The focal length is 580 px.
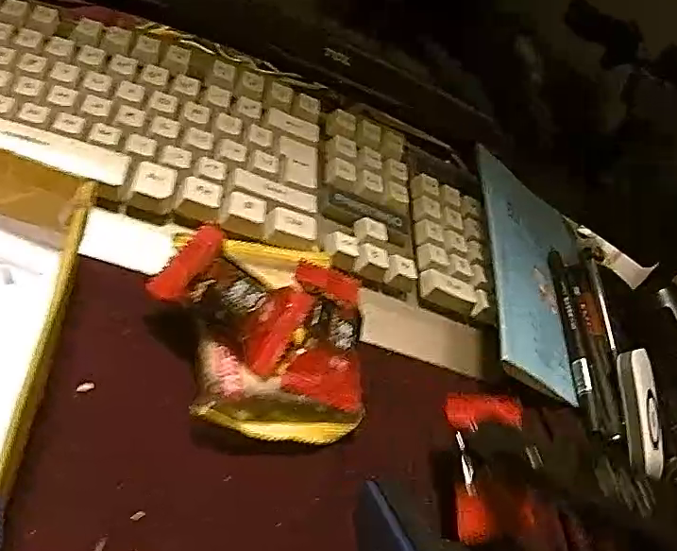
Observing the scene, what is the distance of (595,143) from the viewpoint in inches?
16.04

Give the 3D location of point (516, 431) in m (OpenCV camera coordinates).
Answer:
(0.075, 0.060, 0.225)

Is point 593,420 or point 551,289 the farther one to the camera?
point 551,289

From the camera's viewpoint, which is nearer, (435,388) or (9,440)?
(9,440)

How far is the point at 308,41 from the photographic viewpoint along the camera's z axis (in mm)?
357

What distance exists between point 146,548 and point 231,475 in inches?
1.82

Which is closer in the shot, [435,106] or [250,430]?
[250,430]

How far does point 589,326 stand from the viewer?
0.387m

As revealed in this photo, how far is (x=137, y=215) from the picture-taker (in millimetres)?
272

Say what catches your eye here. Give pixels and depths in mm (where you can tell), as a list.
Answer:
- yellow-rimmed box [36, 323]
- white keyboard [130, 116]: 282 mm

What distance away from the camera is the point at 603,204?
1.482 feet

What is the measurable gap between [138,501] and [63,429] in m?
0.038

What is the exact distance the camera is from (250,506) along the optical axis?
0.205 metres

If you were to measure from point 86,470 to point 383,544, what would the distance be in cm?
12.7

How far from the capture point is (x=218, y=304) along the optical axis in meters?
0.220

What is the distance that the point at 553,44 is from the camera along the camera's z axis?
0.351 meters

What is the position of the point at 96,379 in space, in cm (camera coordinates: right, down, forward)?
(-9.2, 4.0, 20.7)

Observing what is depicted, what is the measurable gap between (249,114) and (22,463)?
22.9 centimetres
